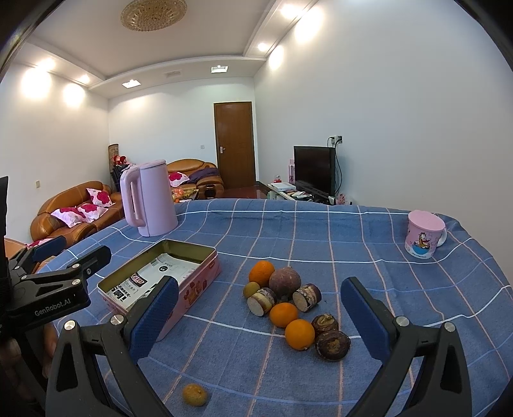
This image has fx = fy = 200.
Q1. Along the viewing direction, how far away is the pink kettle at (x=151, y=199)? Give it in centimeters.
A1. Approximately 49.6 cm.

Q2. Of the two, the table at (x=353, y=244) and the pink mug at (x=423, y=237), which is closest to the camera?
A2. The pink mug is closest.

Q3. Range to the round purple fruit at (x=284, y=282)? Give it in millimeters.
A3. Maybe 270 mm.

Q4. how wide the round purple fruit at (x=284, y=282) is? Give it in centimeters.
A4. It measures about 4.6 cm.

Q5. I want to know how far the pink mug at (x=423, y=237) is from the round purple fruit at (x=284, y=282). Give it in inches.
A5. 12.8 in

